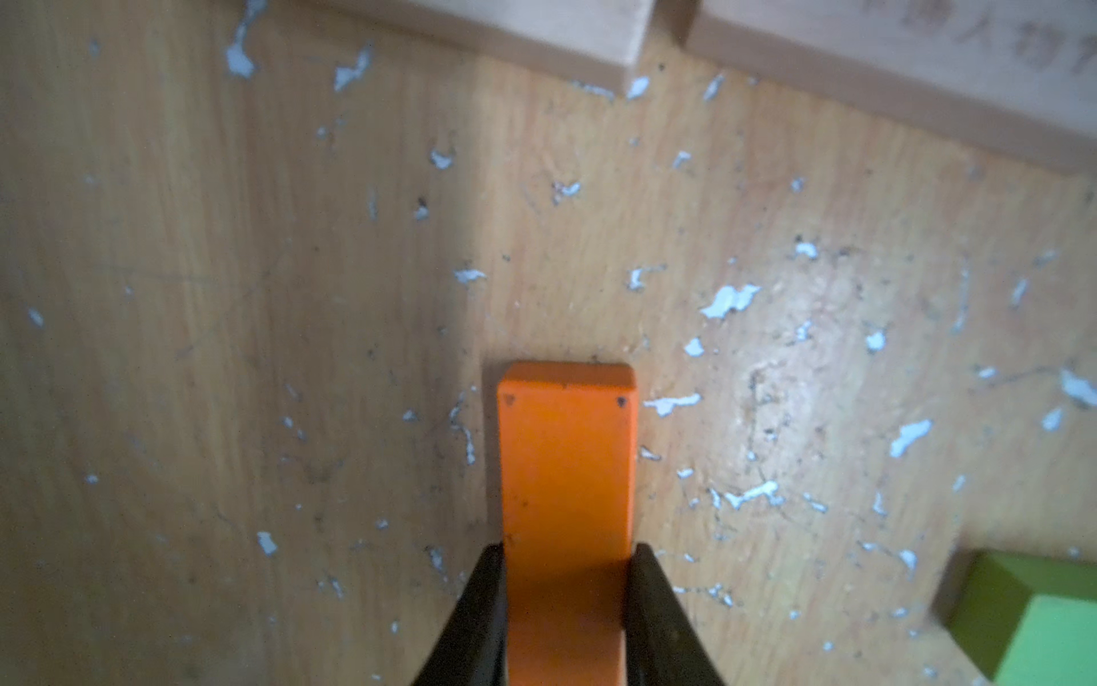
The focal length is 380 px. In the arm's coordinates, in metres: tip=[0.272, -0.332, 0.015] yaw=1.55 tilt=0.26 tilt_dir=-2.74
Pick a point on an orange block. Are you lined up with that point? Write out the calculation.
Orange block: pixel (567, 475)
Going straight down, the gripper lands at: (561, 565)
Error right in the image ≈ 0.002 m
Error up in the image ≈ 0.028 m
Image right, in the arm's axes = (cos(yaw), sin(yaw)) = (cos(1.55), sin(1.55)) = (0.021, 1.000)
Image up, in the arm's axes = (-sin(yaw), cos(yaw)) = (-1.000, 0.021)
Move = error right · image right + error up · image up = 0.002 · (0.021, 1.000) + 0.028 · (-1.000, 0.021) = (-0.028, 0.003) m
New position = tip + move = (0.272, -0.332) + (-0.028, 0.003) = (0.244, -0.329) m
Length of the move = √((-0.028)² + 0.003²) = 0.028 m
Lined up (within 0.02 m)? 0.028 ≥ 0.02, so no
